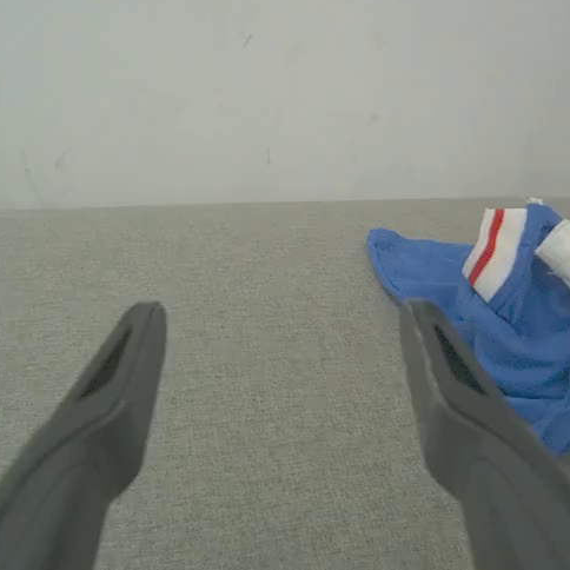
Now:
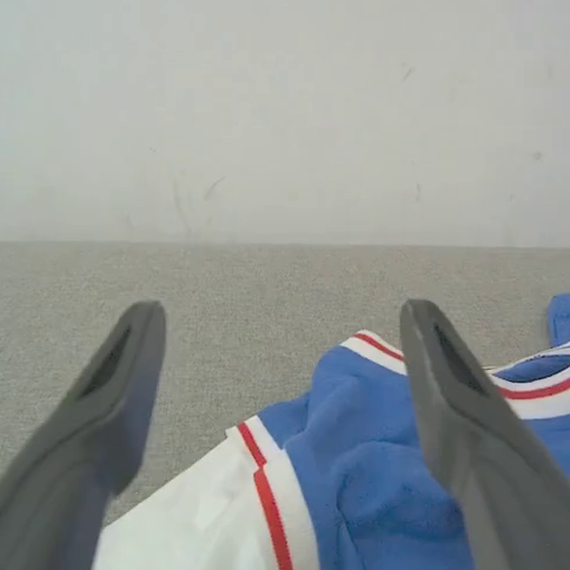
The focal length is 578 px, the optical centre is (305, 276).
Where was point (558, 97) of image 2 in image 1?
[387, 61]
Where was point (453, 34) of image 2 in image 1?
[286, 1]
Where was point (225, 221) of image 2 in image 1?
[77, 189]
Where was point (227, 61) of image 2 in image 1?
[64, 26]
